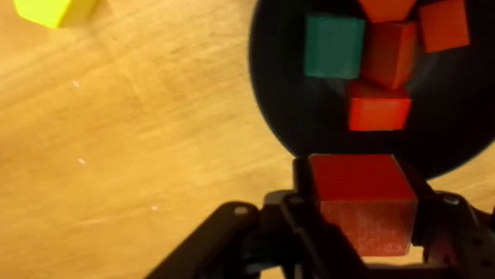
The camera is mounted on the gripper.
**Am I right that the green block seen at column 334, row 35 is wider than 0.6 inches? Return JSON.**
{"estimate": true}

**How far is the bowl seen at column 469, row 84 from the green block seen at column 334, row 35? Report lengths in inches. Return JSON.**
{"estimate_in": 4.1}

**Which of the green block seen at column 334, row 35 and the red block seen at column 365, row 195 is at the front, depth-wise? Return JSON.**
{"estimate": "red block"}

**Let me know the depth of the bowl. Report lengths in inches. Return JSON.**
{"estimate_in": 10.2}

